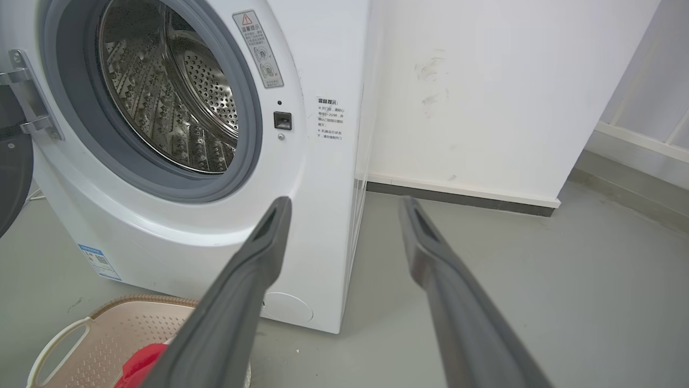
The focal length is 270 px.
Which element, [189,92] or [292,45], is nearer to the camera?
[292,45]

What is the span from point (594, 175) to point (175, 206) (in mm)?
1572

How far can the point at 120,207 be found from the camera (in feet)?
1.63

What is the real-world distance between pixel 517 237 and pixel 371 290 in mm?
547

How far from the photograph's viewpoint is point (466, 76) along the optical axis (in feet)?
2.60

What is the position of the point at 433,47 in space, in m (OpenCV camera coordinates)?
(0.253, -0.415, 0.765)

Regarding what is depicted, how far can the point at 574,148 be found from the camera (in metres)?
0.85

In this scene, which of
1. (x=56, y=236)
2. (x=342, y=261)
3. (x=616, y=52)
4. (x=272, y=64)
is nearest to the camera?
(x=272, y=64)

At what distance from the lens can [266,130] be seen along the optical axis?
35.9 cm

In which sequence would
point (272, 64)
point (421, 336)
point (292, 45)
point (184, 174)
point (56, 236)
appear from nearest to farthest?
1. point (292, 45)
2. point (272, 64)
3. point (184, 174)
4. point (421, 336)
5. point (56, 236)

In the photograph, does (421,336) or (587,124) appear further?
(587,124)

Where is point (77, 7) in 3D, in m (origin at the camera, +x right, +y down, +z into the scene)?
(-0.355, -0.247, 0.330)

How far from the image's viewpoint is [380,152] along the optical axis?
0.97 meters

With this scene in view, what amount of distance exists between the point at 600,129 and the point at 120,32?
1.71m

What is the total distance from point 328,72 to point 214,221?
0.34 m

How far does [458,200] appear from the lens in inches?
40.24

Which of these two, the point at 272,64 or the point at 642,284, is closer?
the point at 272,64

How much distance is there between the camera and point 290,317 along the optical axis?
58.5 cm

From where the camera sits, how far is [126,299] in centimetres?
48.0

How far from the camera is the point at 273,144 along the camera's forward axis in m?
0.37

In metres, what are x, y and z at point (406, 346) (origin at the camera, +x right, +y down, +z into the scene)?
(0.135, 0.334, 0.600)

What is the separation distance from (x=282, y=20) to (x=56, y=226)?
105.0cm

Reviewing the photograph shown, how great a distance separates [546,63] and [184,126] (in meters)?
1.01
